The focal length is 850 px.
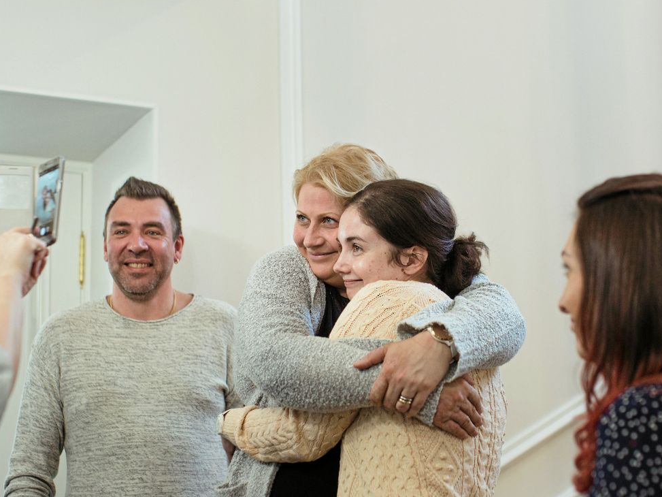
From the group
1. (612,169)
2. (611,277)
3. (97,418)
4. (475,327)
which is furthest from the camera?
(612,169)

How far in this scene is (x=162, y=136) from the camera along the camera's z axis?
2870 mm

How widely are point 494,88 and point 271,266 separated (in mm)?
1498

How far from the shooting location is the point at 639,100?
2757 millimetres

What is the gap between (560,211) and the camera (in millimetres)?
2841

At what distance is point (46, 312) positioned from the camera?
10.0 feet

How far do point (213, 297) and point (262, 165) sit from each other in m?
0.50

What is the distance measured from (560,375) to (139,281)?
53.7 inches

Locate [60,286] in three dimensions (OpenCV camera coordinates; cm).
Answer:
(-99, 14, 312)

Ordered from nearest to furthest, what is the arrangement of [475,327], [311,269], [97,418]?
[475,327]
[311,269]
[97,418]

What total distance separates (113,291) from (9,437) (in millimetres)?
720

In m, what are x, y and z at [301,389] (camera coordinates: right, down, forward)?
(-0.05, 0.24, 1.43)

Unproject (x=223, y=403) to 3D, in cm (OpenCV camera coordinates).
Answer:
(-31, 44, 242)

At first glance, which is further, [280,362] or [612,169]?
[612,169]

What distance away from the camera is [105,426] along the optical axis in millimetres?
2265

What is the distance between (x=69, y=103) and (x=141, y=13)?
407 millimetres

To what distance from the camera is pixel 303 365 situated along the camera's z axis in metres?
1.45

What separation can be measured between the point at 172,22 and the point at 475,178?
1174 millimetres

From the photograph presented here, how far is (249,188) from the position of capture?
9.74ft

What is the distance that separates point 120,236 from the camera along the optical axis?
2.51 m

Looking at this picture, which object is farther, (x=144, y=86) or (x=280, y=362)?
(x=144, y=86)

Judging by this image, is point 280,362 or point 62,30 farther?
point 62,30

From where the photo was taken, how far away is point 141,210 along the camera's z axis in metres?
2.52
